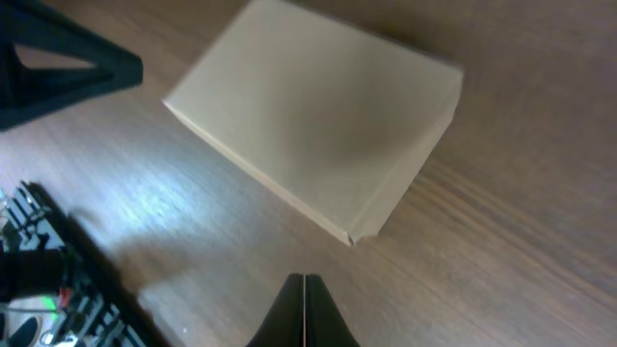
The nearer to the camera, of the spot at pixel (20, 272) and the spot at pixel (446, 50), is the spot at pixel (446, 50).
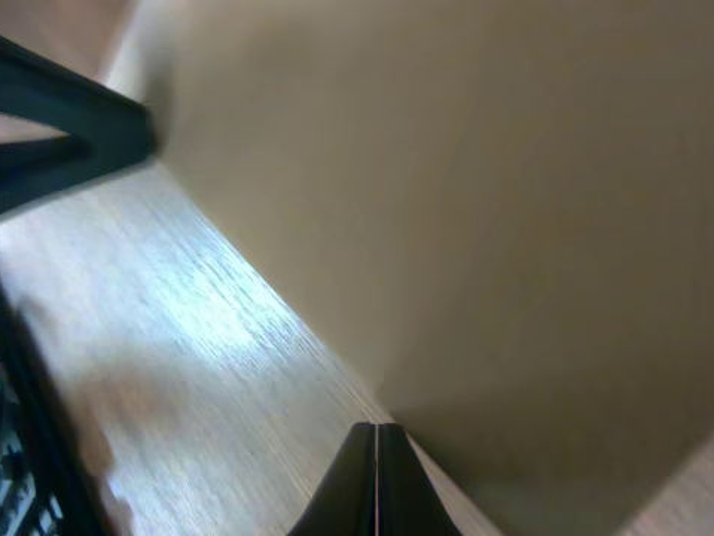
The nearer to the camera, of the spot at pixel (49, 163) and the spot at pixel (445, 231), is the spot at pixel (49, 163).
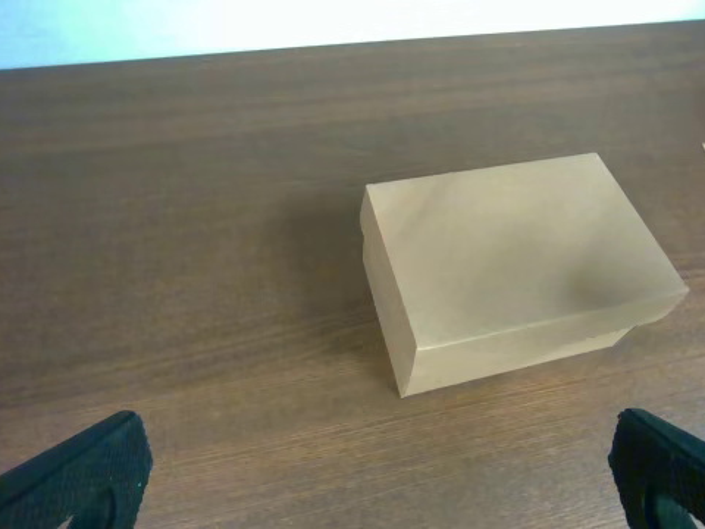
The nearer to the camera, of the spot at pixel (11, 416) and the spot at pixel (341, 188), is the spot at pixel (11, 416).
